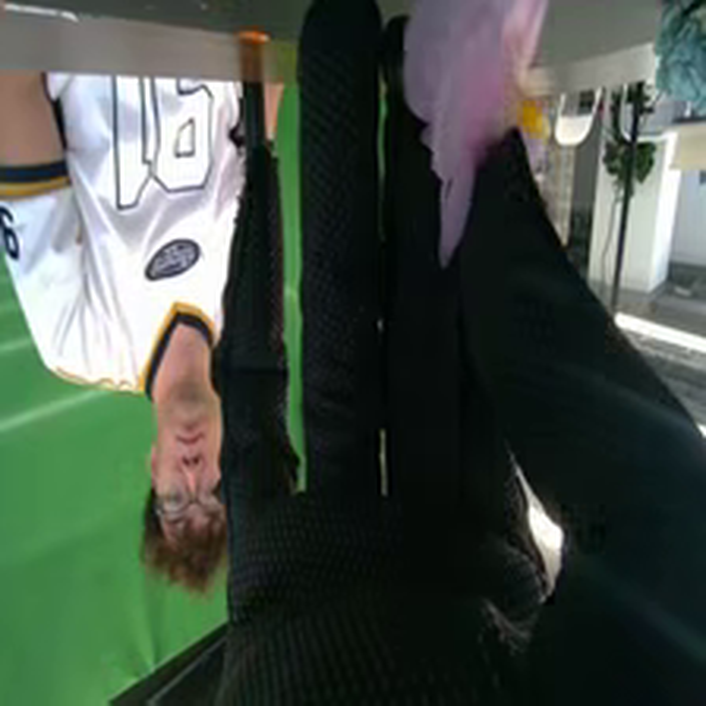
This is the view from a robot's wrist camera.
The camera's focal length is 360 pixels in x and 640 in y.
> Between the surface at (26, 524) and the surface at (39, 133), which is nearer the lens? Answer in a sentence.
Of the surface at (26, 524) and the surface at (39, 133), the one nearer the lens is the surface at (39, 133).
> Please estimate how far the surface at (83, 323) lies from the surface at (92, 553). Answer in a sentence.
From the surface at (83, 323) to the surface at (92, 553) it is 846 mm.
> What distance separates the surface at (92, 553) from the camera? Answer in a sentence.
As far as I can tell, the surface at (92, 553) is 1144 mm from the camera.
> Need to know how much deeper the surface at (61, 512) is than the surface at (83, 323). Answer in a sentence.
From the camera, the surface at (61, 512) is more distant than the surface at (83, 323) by 526 mm.
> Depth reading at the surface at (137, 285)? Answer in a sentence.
From where the picture was taken, the surface at (137, 285) is about 594 mm away.
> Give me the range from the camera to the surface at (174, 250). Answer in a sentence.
Seen from the camera, the surface at (174, 250) lies at a depth of 623 mm.
